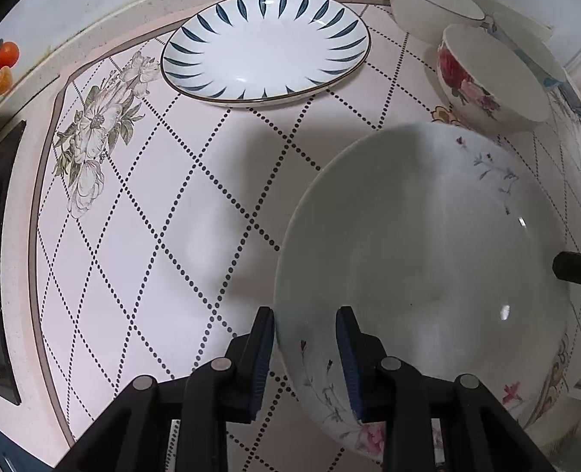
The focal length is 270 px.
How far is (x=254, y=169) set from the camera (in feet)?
0.586

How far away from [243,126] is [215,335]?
0.150 meters

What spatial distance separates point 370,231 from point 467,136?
0.085 metres

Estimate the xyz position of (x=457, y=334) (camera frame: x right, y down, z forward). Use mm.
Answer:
(111, 66, 141)

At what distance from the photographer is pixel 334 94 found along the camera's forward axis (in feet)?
0.623

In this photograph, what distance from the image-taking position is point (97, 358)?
0.155 meters

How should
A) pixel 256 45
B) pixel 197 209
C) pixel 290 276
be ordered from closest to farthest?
pixel 290 276, pixel 197 209, pixel 256 45

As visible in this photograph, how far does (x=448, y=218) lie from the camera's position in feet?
0.490

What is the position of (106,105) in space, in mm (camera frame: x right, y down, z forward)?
(-198, -140, 206)

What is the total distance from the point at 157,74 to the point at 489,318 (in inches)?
14.19

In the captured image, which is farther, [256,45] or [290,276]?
[256,45]

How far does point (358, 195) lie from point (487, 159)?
9.0 cm

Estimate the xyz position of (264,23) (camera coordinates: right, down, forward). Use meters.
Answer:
(-0.032, -0.231, 0.217)

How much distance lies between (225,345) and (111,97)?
27.3 centimetres

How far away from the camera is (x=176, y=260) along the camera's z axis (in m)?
0.168

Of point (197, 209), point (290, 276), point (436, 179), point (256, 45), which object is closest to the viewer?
point (290, 276)

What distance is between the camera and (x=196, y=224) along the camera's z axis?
0.565 ft

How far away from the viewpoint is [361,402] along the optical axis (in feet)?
0.209

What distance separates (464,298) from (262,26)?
313 millimetres

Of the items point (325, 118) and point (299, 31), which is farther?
point (299, 31)

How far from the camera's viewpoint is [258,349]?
86mm

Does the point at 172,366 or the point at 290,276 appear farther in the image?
the point at 172,366

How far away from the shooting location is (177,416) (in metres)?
0.063
